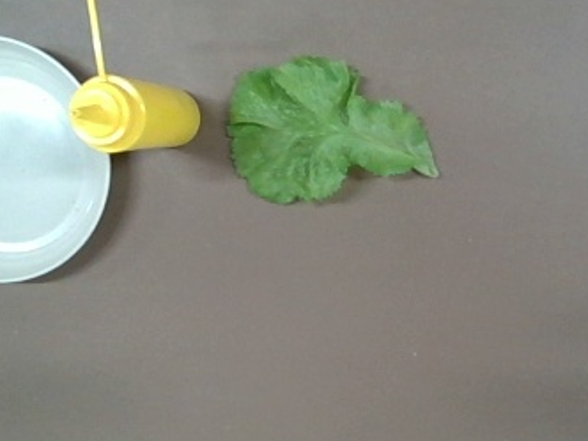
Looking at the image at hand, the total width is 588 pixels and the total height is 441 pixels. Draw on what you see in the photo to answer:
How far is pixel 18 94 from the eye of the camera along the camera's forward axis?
57.5 cm

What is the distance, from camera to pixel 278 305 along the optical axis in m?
0.577

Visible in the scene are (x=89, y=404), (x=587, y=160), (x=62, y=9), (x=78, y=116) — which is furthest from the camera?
(x=89, y=404)

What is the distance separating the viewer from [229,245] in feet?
1.889

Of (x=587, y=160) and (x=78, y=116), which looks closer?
(x=78, y=116)

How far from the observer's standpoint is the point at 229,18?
0.554 metres

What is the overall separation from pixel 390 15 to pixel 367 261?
19.7 centimetres

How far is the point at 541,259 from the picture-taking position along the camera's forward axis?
1.792ft

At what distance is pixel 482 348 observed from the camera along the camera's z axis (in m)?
0.560

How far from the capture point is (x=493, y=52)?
0.532 m

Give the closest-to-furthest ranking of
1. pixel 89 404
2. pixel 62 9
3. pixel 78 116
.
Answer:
pixel 78 116, pixel 62 9, pixel 89 404

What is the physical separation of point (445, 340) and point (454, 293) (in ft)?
0.135

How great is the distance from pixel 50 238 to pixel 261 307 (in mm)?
185

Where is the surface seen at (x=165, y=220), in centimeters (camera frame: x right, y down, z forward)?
(-10.6, 0.0, 58.0)

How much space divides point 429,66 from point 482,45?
44mm

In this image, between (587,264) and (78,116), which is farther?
(587,264)

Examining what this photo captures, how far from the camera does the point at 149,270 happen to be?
1.925 feet

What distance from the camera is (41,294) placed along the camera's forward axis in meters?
0.601

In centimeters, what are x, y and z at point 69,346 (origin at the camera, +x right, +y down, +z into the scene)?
(-19.3, 10.9, 60.3)

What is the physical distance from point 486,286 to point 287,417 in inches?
7.97

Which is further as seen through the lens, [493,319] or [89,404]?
[89,404]

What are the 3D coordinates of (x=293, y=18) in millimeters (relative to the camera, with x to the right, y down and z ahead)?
(0, -160, 548)

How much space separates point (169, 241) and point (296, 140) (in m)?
0.138
